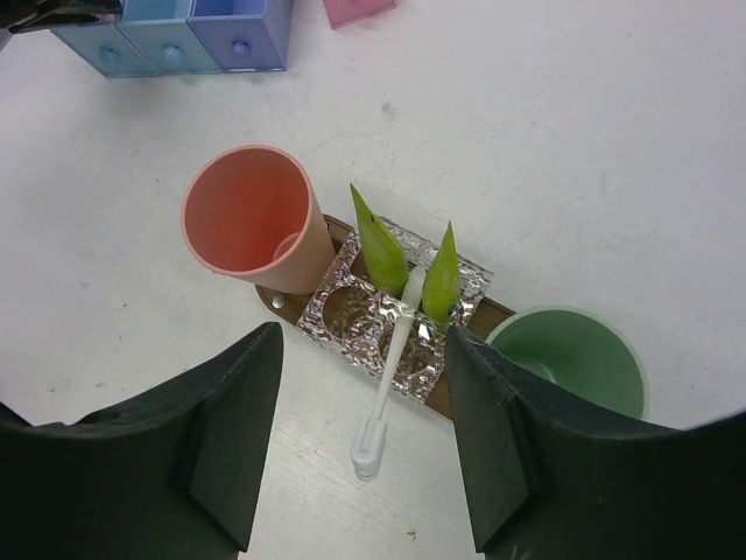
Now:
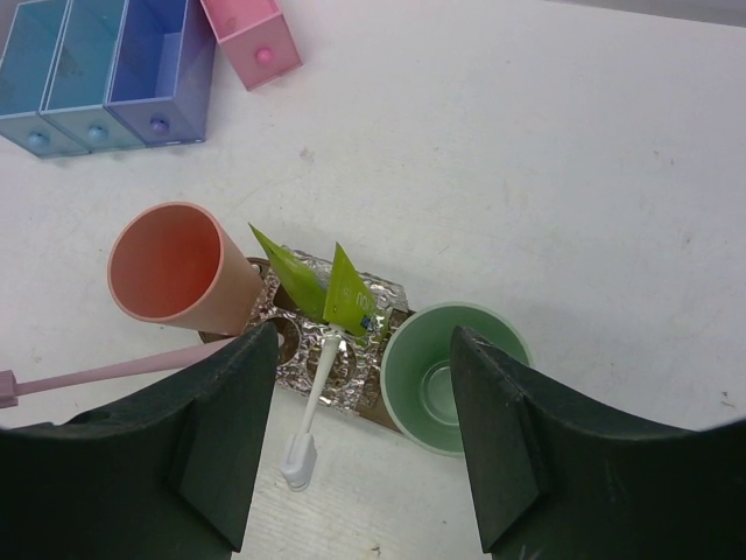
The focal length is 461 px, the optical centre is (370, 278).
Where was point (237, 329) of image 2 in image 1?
[300, 289]
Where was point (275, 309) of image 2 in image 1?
[352, 278]
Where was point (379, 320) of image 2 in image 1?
[465, 308]
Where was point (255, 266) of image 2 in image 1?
[326, 225]
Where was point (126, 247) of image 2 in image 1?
[202, 188]
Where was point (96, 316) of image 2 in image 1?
[147, 250]
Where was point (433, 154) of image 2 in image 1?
[528, 129]
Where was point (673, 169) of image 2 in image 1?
out of view
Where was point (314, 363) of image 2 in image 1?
[386, 342]
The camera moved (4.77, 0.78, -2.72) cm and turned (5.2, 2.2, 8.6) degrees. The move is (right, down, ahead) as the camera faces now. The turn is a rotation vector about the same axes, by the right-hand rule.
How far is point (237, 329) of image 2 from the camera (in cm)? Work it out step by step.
Same point in image 1: (300, 289)
Lens distortion: small
With the camera's turn undone = (300, 289) rotated by (-5.2, -2.2, -8.6) degrees = (287, 343)
Parallax in x = 287 - 237 = 50 px
Pixels from centre = 287 - 370 = -83 px
Depth = (focal length × move right - pixels from centre × move ahead) / parallax = (461 × 4.77 - (-83) × (-2.72)) / 50 = (2198.97 - 225.76) / 50 = 1973.21 / 50 = 39.5 cm
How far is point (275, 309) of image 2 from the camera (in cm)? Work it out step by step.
Same point in image 1: (352, 278)
Lens distortion: small
With the camera's turn undone = (352, 278) rotated by (-5.2, -2.2, -8.6) degrees = (338, 324)
Parallax in x = 338 - 275 = 63 px
Pixels from centre = 338 - 370 = -32 px
Depth = (focal length × move right - pixels from centre × move ahead) / parallax = (461 × 4.77 - (-32) × (-2.72)) / 63 = (2198.97 - 87.04) / 63 = 2111.93 / 63 = 33.5 cm
